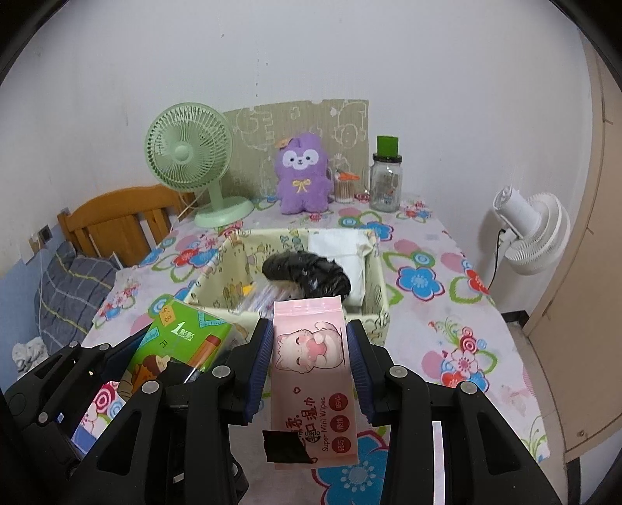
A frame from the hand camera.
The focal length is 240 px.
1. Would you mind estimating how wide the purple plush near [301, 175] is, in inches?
5.0
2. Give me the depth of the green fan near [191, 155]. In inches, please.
17.1
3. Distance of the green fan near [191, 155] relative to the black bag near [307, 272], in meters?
0.404
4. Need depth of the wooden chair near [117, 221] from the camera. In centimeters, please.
76.1
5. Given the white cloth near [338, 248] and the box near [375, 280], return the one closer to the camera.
box
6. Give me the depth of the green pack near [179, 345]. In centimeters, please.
10.8
